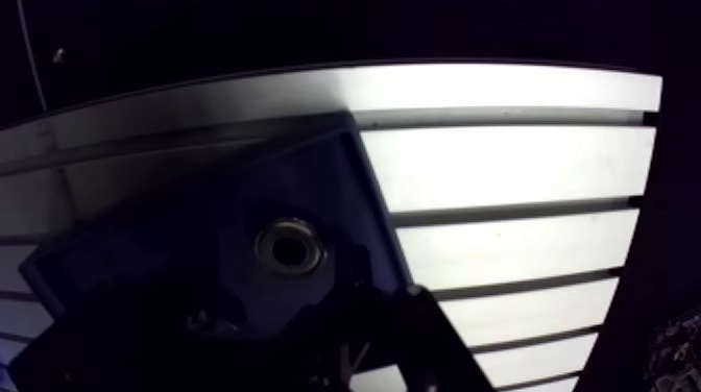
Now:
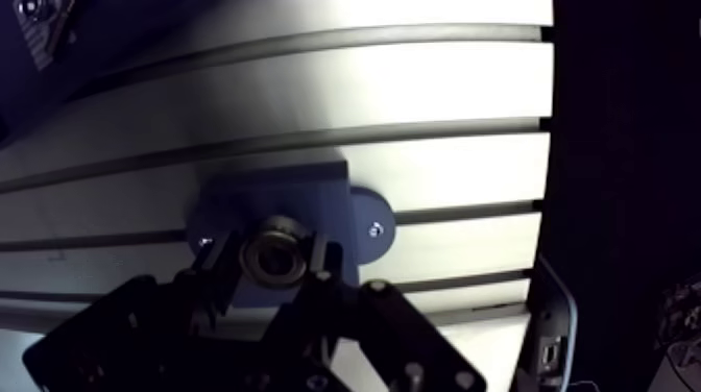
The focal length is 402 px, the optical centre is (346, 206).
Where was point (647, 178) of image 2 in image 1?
[646, 230]
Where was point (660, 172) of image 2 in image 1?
[659, 224]
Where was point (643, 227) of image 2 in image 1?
[638, 274]
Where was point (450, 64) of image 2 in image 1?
[525, 357]
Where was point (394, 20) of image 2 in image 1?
[496, 340]
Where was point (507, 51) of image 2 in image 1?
[565, 344]
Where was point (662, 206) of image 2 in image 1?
[658, 254]
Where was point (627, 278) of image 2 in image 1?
[621, 318]
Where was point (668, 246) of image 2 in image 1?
[661, 289]
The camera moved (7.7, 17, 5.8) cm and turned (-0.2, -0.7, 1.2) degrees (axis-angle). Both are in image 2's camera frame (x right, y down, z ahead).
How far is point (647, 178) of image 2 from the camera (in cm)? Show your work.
In image 1: (646, 230)
Lens distortion: too large to triangulate
Depth ≈ 118.3 cm
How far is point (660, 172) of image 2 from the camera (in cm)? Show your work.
In image 1: (659, 224)
Lens distortion: too large to triangulate
Depth ≈ 117.0 cm
